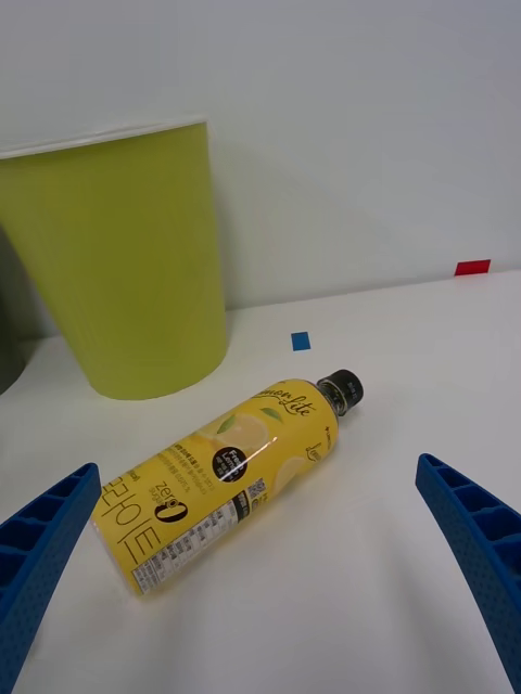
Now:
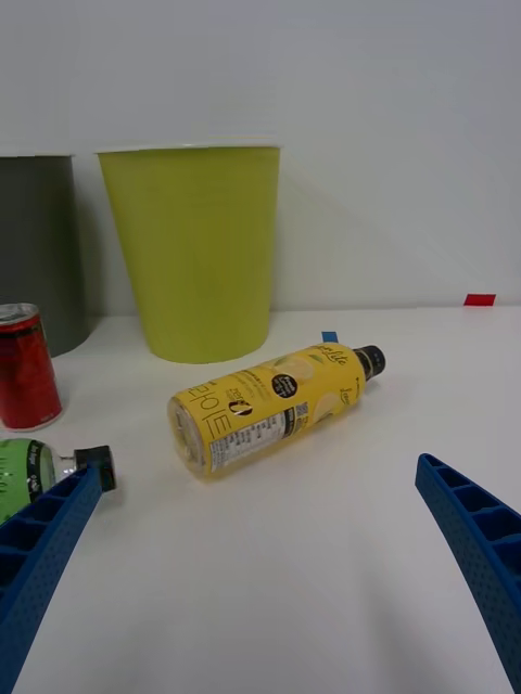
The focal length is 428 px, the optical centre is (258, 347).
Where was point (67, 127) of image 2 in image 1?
out of view
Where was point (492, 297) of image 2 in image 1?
[486, 263]
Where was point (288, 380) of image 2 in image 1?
[234, 454]
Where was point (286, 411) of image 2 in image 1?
[234, 498]
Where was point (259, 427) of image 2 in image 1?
[201, 529]
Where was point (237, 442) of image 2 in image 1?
[172, 556]
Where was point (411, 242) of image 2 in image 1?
[388, 211]
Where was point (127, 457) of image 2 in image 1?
hidden
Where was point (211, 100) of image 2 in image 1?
[115, 63]
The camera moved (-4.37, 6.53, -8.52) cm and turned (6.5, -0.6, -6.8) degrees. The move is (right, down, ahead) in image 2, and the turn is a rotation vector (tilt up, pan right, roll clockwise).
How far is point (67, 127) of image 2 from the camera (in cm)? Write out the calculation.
In image 1: out of view, so can't triangulate
Estimated depth ≈ 53.1 cm
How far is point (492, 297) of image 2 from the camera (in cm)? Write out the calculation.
In image 1: (486, 263)
Lens distortion: small
Without the rotation = (486, 263) rotated by (-6.5, 0.6, 6.8) degrees = (494, 340)
Disparity in y = 340 − 297 = 43 px
Pixels from centre = 340 − 347 = -7 px
Depth = (focal length × move down − pixels from centre × move ahead) / disparity = (428 × 6.53 − (-7) × (-8.52)) / 43 = (2794.84 − 59.64) / 43 = 2735.2 / 43 = 63.6 cm
